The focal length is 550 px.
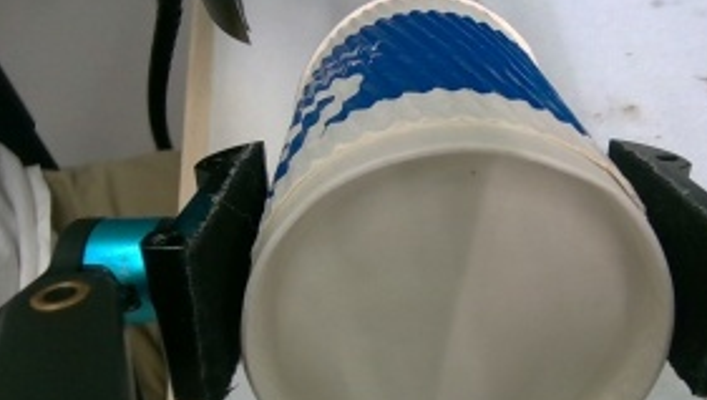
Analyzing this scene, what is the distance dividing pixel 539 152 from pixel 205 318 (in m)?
0.05

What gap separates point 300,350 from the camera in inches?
3.12

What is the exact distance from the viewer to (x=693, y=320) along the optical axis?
7.6cm

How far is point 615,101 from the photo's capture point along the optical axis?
26.7cm

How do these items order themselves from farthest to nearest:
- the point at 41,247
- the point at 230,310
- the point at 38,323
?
the point at 41,247
the point at 230,310
the point at 38,323

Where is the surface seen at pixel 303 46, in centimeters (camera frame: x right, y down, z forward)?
(-2.7, -8.3, 30.1)

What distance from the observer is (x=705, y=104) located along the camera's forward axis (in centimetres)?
26.2

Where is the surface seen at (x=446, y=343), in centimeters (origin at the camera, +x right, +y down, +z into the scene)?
(1.3, 2.0, 7.6)

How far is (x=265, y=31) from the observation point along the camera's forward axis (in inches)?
12.16

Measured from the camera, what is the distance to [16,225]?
1.066 feet

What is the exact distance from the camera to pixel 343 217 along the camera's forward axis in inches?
2.66

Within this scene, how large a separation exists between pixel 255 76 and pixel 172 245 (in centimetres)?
23.2

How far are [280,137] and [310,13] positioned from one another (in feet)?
0.29

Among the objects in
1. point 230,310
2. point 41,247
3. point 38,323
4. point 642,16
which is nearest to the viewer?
point 38,323

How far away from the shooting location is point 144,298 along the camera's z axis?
0.07 m

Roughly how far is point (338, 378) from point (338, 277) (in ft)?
0.06

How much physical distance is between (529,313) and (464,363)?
0.040 ft

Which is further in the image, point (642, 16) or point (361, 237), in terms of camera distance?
point (642, 16)

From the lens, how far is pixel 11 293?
0.30 m

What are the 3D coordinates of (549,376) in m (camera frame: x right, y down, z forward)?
(0.029, 0.026, 0.079)

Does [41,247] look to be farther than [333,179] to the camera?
Yes
